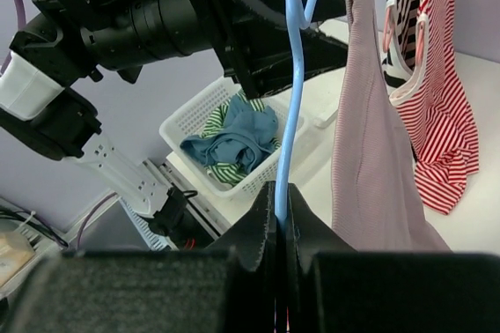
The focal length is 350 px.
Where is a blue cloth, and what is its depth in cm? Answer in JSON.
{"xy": [243, 144], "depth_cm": 77.2}
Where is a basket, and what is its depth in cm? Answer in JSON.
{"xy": [187, 122], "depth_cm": 92.7}
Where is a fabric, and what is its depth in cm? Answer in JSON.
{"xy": [438, 172], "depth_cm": 67.1}
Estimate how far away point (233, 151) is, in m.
0.765
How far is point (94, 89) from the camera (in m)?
0.810
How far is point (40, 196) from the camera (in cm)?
83.8
